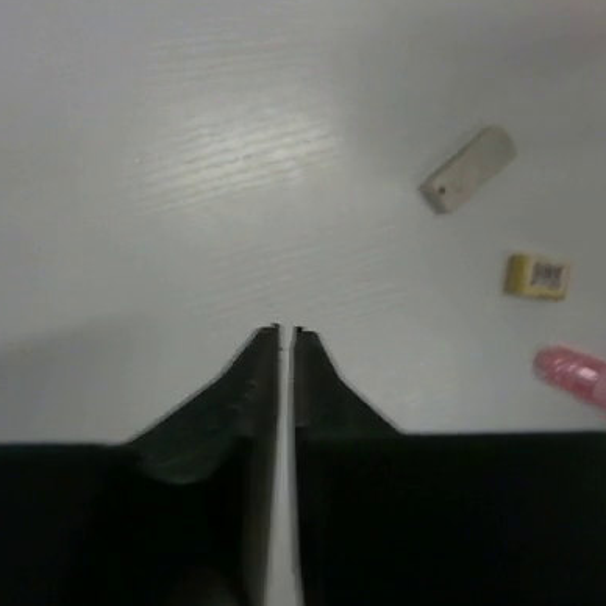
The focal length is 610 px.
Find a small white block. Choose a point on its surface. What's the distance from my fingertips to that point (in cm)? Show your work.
Where the fingertips would meet: pixel (285, 342), depth ≈ 14.9 cm
Small white block: pixel (489, 152), depth ≈ 32.6 cm
Ahead = object depth − fingertip depth = 32.6 − 14.9 = 17.7 cm
Right of the fingertips ≈ 10.1 cm
Down from the fingertips ≈ -7.9 cm
Straight-line distance = √(ahead² + right² + down²) = √(17.7² + 10.1² + (-7.9)²) = 21.9 cm
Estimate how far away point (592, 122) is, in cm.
36.0
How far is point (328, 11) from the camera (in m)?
0.300
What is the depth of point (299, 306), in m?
0.305
